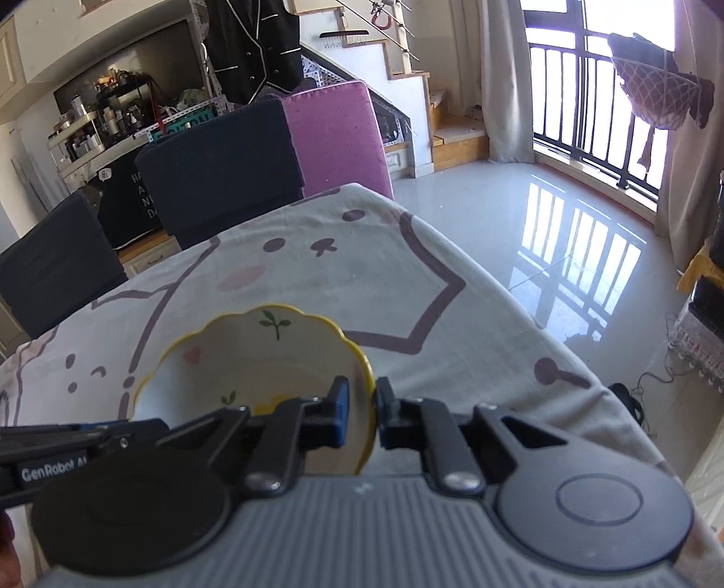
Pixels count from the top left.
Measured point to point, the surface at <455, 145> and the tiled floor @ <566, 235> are 104 cm apart.
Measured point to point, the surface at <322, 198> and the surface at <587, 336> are 115 cm apart.
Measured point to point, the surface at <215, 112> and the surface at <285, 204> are 111 cm apart.
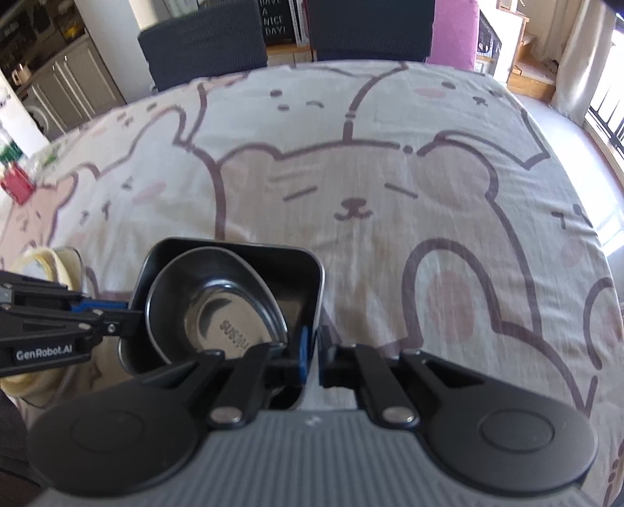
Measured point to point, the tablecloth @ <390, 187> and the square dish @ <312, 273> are 15 cm apart.
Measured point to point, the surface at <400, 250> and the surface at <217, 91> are 41 cm apart.
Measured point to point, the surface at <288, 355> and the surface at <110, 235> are 32 cm apart.
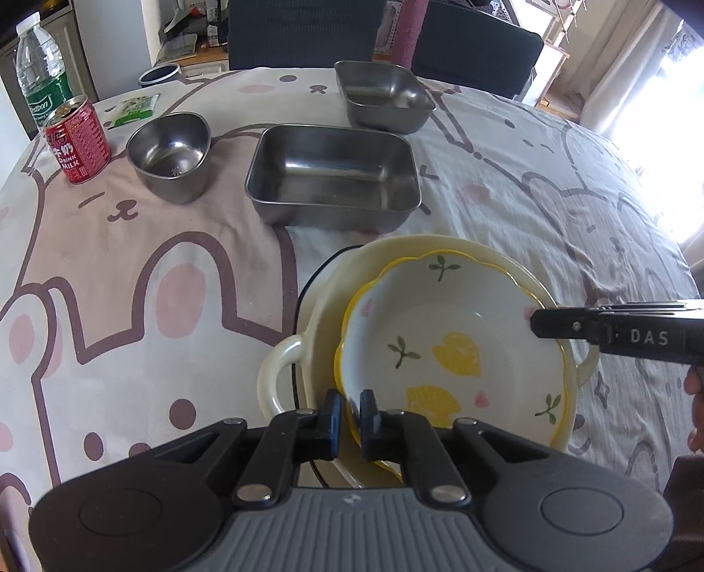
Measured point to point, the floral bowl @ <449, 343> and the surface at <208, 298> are 18 cm apart.
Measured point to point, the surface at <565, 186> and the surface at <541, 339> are 34 cm apart.
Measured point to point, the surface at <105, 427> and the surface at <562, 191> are 58 cm apart.
